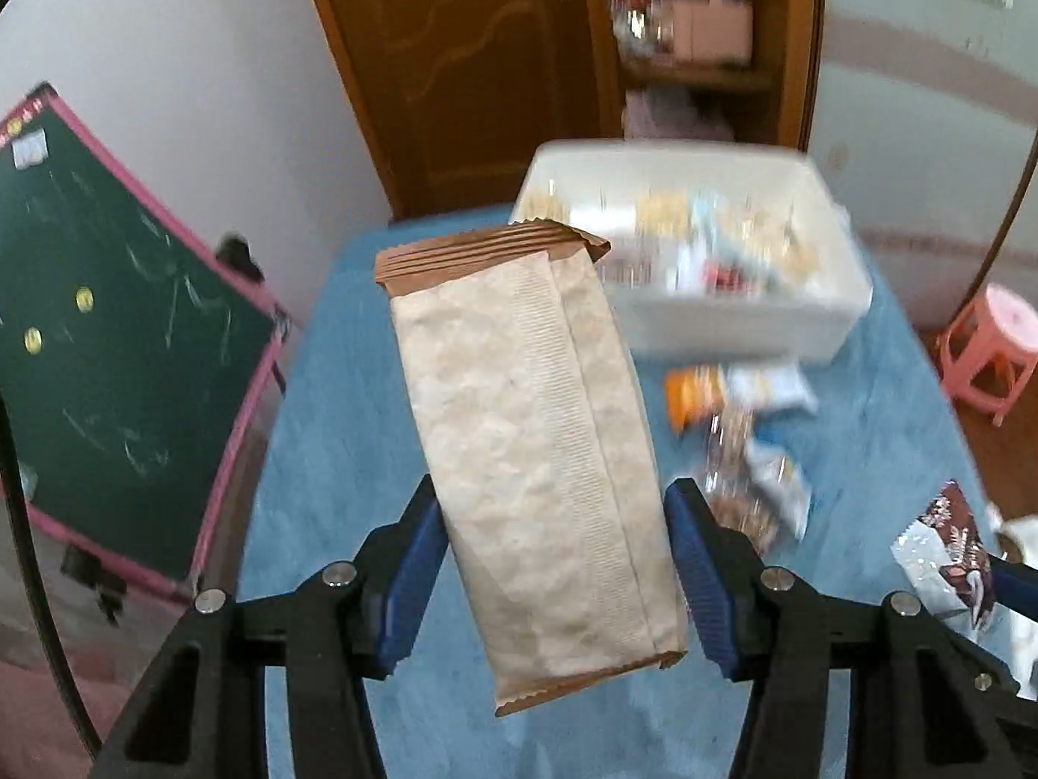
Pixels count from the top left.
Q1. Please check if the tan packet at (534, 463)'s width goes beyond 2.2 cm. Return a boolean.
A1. True

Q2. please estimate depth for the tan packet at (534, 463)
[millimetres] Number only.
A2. 105

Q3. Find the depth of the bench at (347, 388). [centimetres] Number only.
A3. 41.5

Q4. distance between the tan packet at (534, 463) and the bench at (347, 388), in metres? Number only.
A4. 0.365

